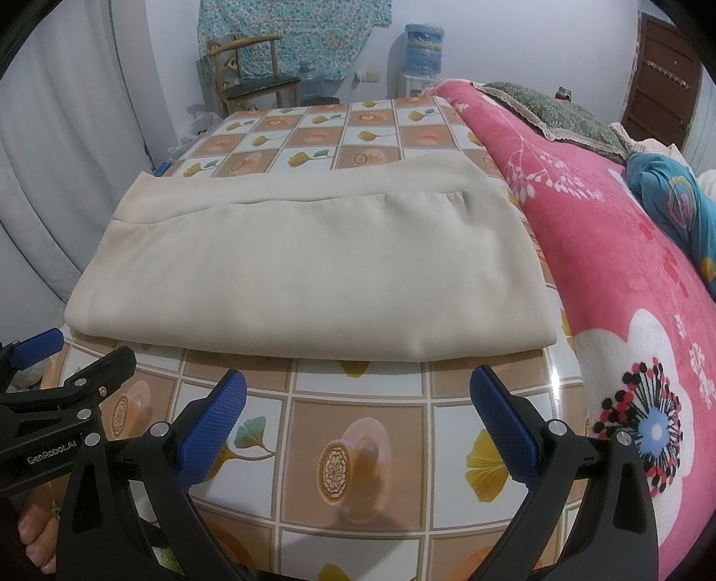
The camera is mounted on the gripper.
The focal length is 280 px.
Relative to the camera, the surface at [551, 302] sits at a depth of 21.2 centimetres.
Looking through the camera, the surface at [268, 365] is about 20.3 centimetres away.
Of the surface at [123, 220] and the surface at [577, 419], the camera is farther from the surface at [123, 220].
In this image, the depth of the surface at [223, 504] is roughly 13.6 centimetres.
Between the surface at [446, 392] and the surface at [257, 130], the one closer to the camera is the surface at [446, 392].
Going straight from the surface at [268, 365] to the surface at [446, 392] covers 13.5 centimetres.
